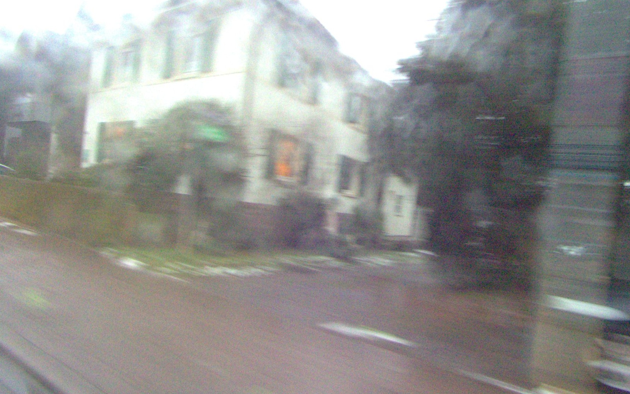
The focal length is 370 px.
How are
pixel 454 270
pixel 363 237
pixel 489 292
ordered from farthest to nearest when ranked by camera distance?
pixel 363 237, pixel 454 270, pixel 489 292

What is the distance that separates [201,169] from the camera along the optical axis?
32.8 ft

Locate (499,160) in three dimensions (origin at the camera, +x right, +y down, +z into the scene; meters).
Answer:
(2.80, -0.53, 5.65)

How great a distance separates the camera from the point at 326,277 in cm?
791

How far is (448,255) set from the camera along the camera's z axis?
761 cm

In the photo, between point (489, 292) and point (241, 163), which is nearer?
point (489, 292)

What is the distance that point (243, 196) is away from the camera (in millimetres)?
11422

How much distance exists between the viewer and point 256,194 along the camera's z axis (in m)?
11.8

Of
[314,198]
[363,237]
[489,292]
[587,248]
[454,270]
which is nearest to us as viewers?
[587,248]

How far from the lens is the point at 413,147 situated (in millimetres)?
6546

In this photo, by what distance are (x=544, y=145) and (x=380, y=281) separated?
4.45m

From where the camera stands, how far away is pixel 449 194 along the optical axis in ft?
20.3

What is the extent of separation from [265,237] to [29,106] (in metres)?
20.6

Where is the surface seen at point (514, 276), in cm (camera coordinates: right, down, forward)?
(359, 138, 662)

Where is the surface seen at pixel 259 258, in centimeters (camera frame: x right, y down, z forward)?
(-126, 134, 840)

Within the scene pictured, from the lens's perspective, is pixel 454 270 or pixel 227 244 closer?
pixel 454 270

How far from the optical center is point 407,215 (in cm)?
2279

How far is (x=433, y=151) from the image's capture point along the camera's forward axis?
5604mm

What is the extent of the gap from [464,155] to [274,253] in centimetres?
558

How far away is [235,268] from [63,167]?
1066 cm

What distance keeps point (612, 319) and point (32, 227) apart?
1084cm

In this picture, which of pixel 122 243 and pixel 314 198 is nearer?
pixel 122 243

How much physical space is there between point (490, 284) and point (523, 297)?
603 mm
